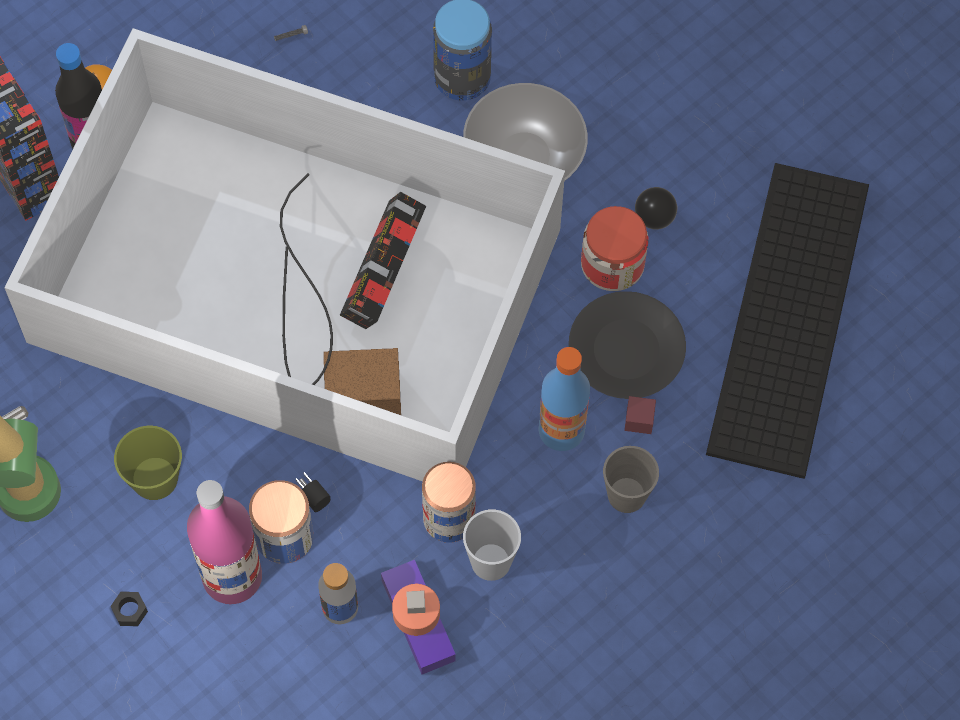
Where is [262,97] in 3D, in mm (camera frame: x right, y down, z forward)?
(-286, -345, 3205)

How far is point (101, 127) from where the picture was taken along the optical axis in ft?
10.367

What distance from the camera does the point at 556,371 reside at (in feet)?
9.735

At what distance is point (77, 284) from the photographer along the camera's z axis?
3226 mm

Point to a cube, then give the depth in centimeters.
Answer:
[640, 415], 312.4 centimeters

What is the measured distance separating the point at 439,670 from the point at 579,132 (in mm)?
760

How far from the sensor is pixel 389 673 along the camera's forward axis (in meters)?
3.021

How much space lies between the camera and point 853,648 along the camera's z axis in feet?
9.971

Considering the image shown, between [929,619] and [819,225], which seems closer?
[929,619]

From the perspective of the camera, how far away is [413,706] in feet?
9.859

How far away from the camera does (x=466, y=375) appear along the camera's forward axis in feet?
10.428

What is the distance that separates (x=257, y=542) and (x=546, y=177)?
592 mm

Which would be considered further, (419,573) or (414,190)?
(414,190)

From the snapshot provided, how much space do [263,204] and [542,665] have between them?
2.418 feet

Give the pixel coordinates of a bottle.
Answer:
(564, 402)

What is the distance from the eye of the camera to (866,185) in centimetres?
328.2

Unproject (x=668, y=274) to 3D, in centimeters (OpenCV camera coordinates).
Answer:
(25.1, -11.4, 324.2)

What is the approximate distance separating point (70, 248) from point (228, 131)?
0.281 metres
